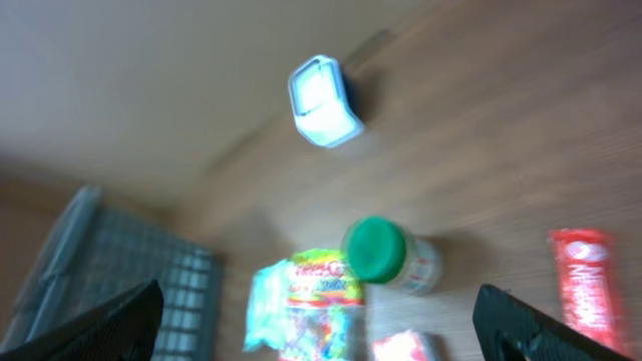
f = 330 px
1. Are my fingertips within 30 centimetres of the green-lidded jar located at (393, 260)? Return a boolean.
true
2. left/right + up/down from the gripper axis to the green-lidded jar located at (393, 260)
right 6.8 centimetres, down 12.0 centimetres
